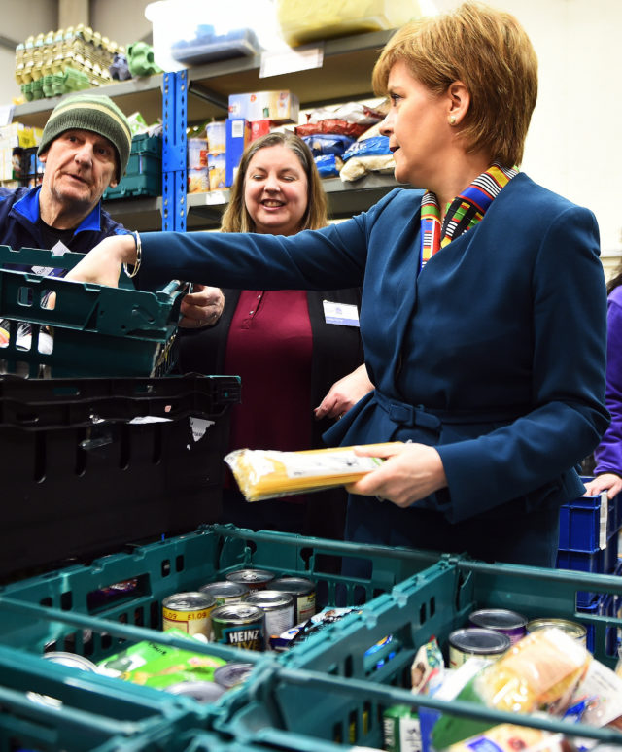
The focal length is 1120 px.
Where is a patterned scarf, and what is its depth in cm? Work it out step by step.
Position in the image: (460, 210)
Edge pixels: (421, 243), (515, 169)
Span in pixels = sqrt((515 - 421)^2 + (243 - 169)^2) = 120 px
Physical span ≈ 17.6 cm
Distance = focal length * physical span / span in pixels = 1120 * 17.6 / 120 = 164.3 cm
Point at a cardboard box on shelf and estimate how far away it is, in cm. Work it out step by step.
Position in the image: (265, 106)
Edge pixels: (229, 105), (299, 107)
Span in pixels = sqrt((299 - 229)^2 + (107 - 105)^2) = 70 px
Physical span ≈ 22.4 cm
Distance = focal length * physical span / span in pixels = 1120 * 22.4 / 70 = 358.4 cm
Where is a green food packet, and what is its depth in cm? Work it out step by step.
Position in the image: (160, 665)
Edge pixels: (98, 664), (224, 665)
Span in pixels = sqrt((224 - 98)^2 + (665 - 664)^2) = 126 px
Physical span ≈ 15.7 cm
Distance = focal length * physical span / span in pixels = 1120 * 15.7 / 126 = 139.6 cm
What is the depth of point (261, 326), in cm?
235.2
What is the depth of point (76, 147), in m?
2.599
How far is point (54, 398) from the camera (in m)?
1.448
